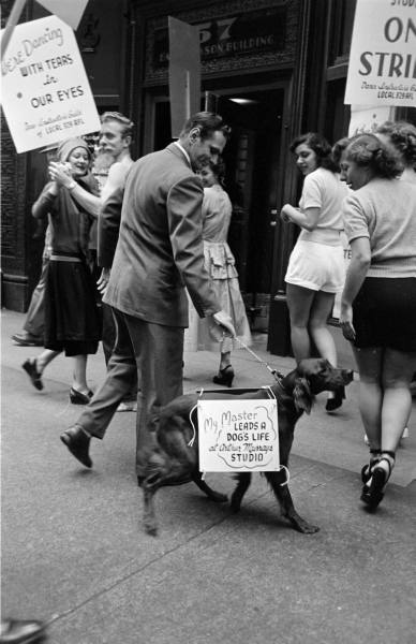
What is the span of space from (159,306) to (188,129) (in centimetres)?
91

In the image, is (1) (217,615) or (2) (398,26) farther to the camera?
(2) (398,26)

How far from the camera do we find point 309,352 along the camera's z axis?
530 cm

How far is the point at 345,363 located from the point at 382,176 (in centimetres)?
324

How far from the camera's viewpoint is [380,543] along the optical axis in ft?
10.3

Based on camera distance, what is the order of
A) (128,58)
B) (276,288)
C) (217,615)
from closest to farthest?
(217,615) → (276,288) → (128,58)

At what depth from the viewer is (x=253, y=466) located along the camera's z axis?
314cm

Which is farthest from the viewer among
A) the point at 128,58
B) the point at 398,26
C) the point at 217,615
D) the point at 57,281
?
the point at 128,58

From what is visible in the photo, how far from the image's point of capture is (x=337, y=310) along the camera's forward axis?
6.52m

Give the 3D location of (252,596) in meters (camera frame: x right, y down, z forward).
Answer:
(0.17, 1.06, 2.65)

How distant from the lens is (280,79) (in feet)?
23.6

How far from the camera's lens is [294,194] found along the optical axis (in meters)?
6.93

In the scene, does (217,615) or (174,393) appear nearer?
(217,615)

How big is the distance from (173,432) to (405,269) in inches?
57.8

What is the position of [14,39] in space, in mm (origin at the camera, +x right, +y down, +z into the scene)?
(-1215, -1774, 4309)

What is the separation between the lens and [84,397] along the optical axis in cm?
522

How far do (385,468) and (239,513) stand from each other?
0.76 m

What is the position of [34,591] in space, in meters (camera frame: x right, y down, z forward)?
(-0.66, 1.03, 2.62)

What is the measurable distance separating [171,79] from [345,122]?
2149 mm

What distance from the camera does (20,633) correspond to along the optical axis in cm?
226

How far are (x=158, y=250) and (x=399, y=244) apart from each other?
124 cm

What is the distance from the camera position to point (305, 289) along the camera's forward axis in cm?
516

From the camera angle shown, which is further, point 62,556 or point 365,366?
point 365,366
